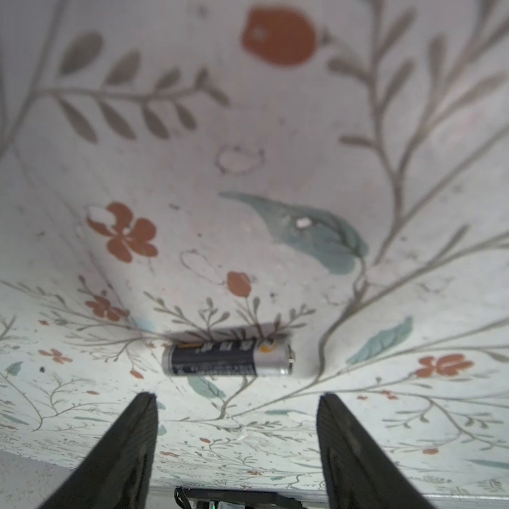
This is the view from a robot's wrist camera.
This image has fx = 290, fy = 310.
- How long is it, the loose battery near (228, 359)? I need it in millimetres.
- 44 millimetres
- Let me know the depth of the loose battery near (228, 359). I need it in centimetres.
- 8.7 centimetres
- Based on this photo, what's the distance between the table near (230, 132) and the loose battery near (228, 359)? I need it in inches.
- 2.5 inches
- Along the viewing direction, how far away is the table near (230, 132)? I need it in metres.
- 0.045 metres
